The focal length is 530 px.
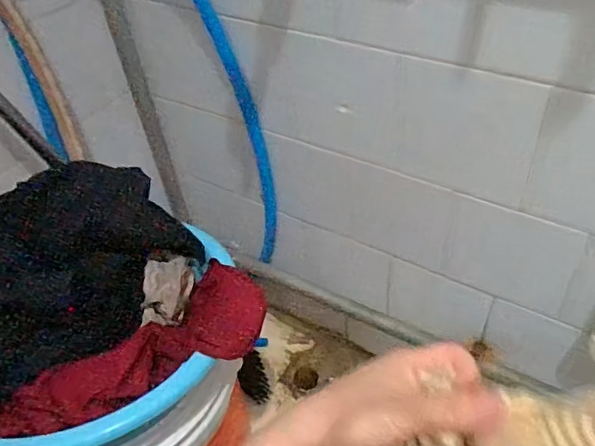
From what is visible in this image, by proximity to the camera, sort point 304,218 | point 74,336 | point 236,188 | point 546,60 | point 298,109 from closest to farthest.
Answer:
point 546,60 → point 74,336 → point 298,109 → point 304,218 → point 236,188

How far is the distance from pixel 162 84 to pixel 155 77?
1.4cm

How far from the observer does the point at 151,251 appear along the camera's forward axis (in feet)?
2.038

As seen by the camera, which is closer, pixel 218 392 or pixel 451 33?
pixel 451 33

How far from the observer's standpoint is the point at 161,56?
0.796 meters

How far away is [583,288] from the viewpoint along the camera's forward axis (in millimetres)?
581

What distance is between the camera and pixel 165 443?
55.4 centimetres

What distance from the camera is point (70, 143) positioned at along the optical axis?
74.4 centimetres

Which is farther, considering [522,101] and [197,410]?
[197,410]

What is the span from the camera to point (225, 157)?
87.6cm

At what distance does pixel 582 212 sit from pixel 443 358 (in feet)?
1.019

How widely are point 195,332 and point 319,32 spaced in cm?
36.1

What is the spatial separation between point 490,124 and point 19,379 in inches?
21.15

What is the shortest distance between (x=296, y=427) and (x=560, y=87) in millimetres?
372

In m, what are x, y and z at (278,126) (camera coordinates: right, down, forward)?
(-0.025, -0.127, 0.703)

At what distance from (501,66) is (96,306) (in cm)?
48.2

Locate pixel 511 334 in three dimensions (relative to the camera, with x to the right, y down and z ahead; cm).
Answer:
(28.4, 14.8, 69.1)

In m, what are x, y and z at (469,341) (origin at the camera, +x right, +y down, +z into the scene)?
(0.247, 0.170, 0.746)

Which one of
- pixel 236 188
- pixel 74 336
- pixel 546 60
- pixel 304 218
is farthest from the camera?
pixel 236 188

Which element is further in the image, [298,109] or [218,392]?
[298,109]

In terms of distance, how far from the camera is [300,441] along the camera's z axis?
0.295 metres

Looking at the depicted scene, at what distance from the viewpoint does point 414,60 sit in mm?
551

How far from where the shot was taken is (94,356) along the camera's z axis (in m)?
0.566
